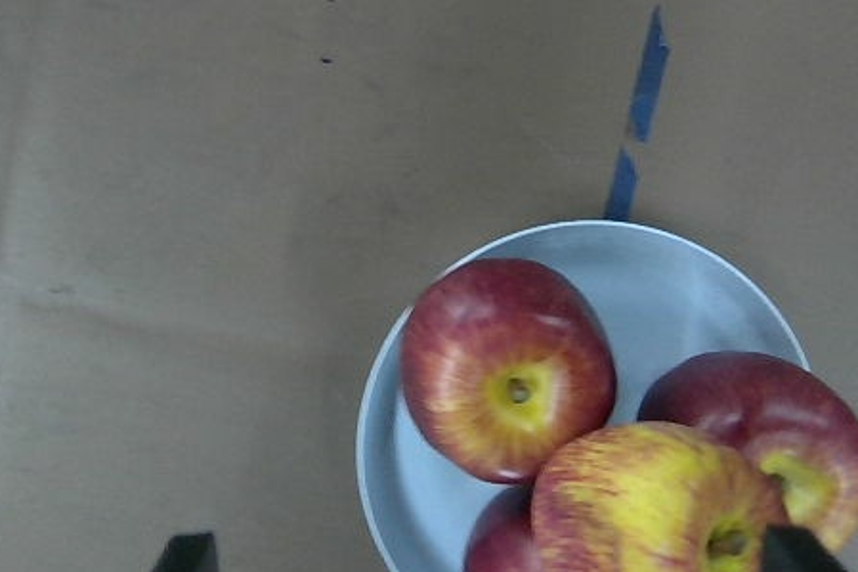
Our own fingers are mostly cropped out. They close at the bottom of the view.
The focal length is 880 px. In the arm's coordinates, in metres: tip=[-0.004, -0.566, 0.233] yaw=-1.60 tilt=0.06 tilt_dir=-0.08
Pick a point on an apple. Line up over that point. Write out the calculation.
Apple: pixel (511, 374)
Where the gripper would land: (456, 397)
Offset right in the image ~ 0.018 m
Offset up in the image ~ 0.008 m
Image right, in the arm's axes = (cos(yaw), sin(yaw)) = (cos(-1.60), sin(-1.60)) = (-0.029, -1.000)
Image up, in the arm's axes = (-sin(yaw), cos(yaw)) = (1.000, -0.029)
Move = offset right * image right + offset up * image up = 0.018 * (-0.029, -1.000) + 0.008 * (1.000, -0.029) = (0.007, -0.018) m
Goal = tip + move = (-0.004, -0.566) + (0.007, -0.018) = (0.003, -0.584) m
Distance to move = sqrt(0.007**2 + (-0.018)**2) = 0.019 m
Lined up before the move (within 0.02 m)? 0.019 < 0.02, so yes
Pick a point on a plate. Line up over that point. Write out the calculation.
Plate: pixel (667, 297)
Where the gripper would land: (456, 397)
Offset right in the image ~ 0.086 m
Offset up in the image ~ 0.025 m
Image right, in the arm's axes = (cos(yaw), sin(yaw)) = (cos(-1.60), sin(-1.60)) = (-0.029, -1.000)
Image up, in the arm's axes = (-sin(yaw), cos(yaw)) = (1.000, -0.029)
Move = offset right * image right + offset up * image up = 0.086 * (-0.029, -1.000) + 0.025 * (1.000, -0.029) = (0.023, -0.087) m
Goal = tip + move = (-0.004, -0.566) + (0.023, -0.087) = (0.019, -0.653) m
Distance to move = sqrt(0.023**2 + (-0.087)**2) = 0.090 m
Lined up before the move (within 0.02 m)? 0.090 >= 0.02, so no
